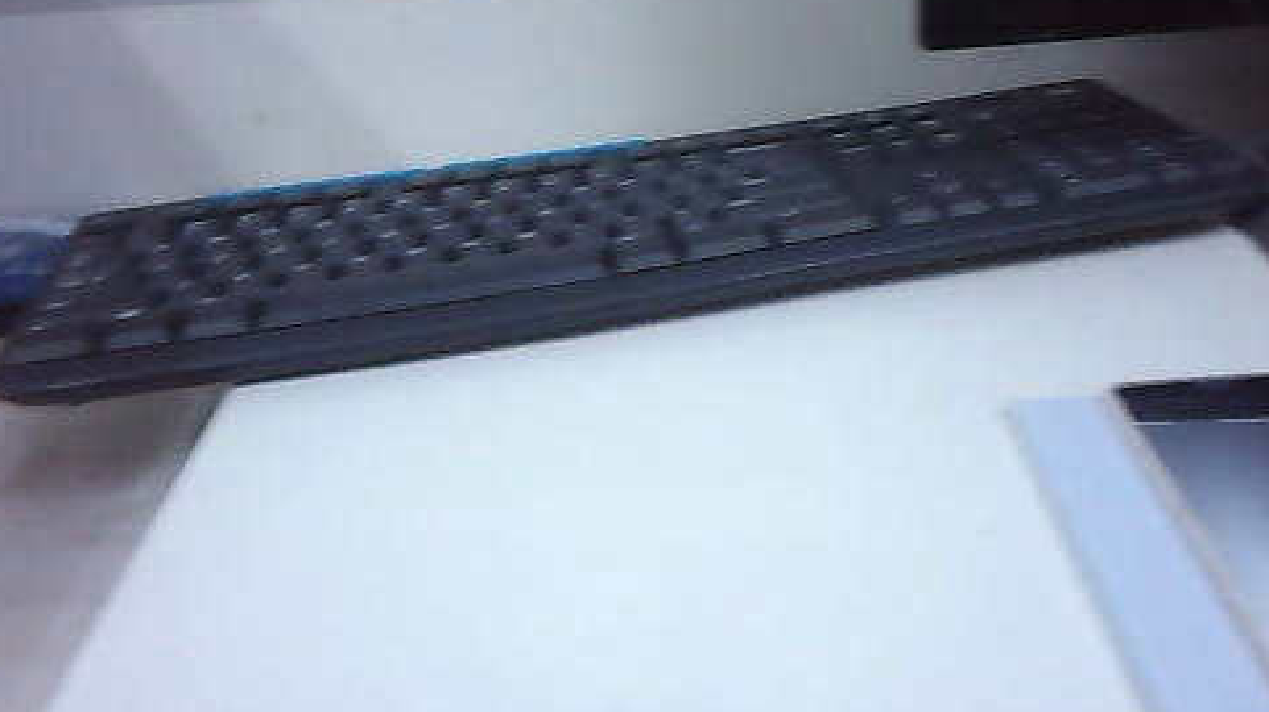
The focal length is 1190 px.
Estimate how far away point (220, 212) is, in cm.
45.4
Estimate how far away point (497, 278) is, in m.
0.395
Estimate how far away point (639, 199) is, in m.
0.446
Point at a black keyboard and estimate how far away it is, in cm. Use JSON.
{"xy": [328, 275], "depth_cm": 40.3}
